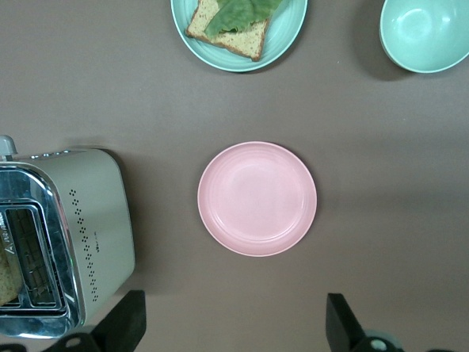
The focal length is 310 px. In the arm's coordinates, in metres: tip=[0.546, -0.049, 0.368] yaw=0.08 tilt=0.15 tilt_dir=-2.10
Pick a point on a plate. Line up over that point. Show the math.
Plate: at (257, 193)
Going straight down, the gripper lands at: (268, 184)
Error right in the picture: about -0.018 m
Error up in the picture: about -0.016 m
Picture right, in the arm's axes = (cos(yaw), sin(yaw)) = (cos(0.08), sin(0.08)) = (0.997, 0.080)
Picture up, in the arm's axes = (-sin(yaw), cos(yaw)) = (-0.080, 0.997)
Move = error right * picture right + error up * picture up = -0.018 * (0.997, 0.080) + (-0.016) * (-0.080, 0.997) = (-0.017, -0.017) m
Target = tip + move = (0.546, -0.049) + (-0.017, -0.017) = (0.529, -0.066) m
Distance to move = sqrt((-0.017)^2 + (-0.017)^2) = 0.024 m
Lined up before moving (within 0.02 m)? 0.024 >= 0.02, so no
